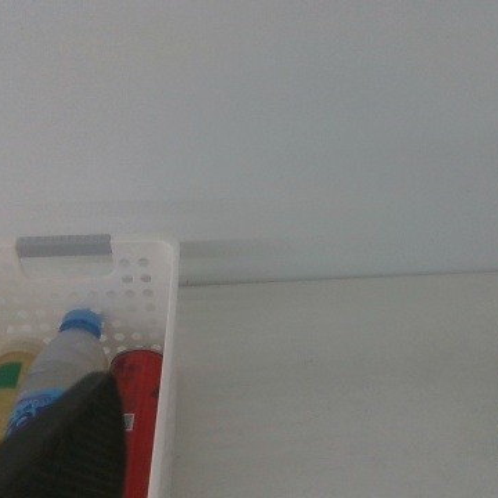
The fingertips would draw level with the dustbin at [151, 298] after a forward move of 38.6 centimeters.
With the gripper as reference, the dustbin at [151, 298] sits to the left.
